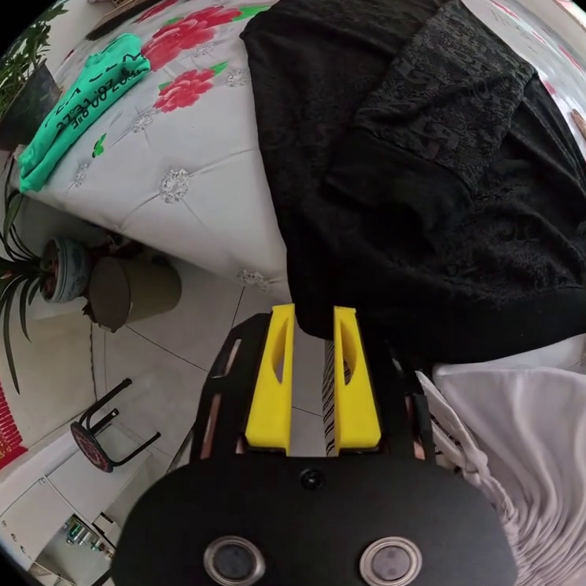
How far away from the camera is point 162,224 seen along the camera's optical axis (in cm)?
21.0

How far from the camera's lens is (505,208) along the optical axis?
151 mm

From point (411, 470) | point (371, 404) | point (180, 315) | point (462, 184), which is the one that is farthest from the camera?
point (180, 315)

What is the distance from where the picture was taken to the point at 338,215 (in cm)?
17.3

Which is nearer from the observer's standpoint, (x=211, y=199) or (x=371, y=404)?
(x=371, y=404)

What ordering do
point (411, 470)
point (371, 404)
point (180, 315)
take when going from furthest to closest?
point (180, 315) → point (371, 404) → point (411, 470)

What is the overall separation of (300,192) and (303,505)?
0.19m

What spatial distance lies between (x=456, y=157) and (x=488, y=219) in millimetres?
73

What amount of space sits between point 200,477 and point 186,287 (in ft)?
4.04

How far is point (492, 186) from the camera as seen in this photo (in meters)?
0.16

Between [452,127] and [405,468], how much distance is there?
297 mm

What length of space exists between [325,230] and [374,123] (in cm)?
12.5

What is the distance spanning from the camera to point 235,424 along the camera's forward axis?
0.205 feet

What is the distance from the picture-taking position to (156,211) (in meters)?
0.20

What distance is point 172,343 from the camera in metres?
1.19

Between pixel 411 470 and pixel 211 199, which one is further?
pixel 211 199

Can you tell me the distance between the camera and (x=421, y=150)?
0.546ft

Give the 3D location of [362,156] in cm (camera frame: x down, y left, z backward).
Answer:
(-12.3, -5.8, -17.1)

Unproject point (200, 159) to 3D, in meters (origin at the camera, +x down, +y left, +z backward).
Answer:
(-0.133, 0.095, -0.190)

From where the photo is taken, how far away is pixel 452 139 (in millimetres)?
162

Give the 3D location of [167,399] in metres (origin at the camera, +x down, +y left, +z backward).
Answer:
(0.686, 0.858, -1.237)

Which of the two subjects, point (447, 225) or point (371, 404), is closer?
point (371, 404)
